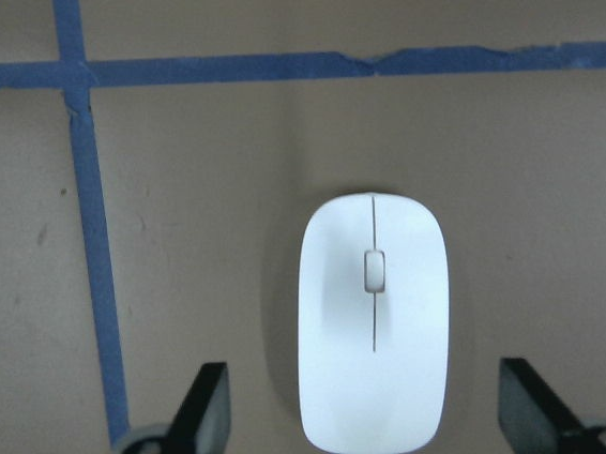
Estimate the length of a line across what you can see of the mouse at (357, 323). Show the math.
Actual span ≈ 5.9 cm
Edge pixels: (298, 323), (448, 323)
Apparent span = 448 - 298 = 150 px
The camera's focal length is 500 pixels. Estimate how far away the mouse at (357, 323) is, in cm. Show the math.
Distance = focal length · actual span / apparent span = 500 · 5.9 / 150 = 19.7 cm
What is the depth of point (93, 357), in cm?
21.7
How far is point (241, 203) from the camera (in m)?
0.20
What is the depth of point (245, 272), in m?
0.21
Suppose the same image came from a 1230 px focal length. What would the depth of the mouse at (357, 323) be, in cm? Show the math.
Distance = focal length · actual span / apparent span = 1230 · 5.9 / 150 = 48.4 cm
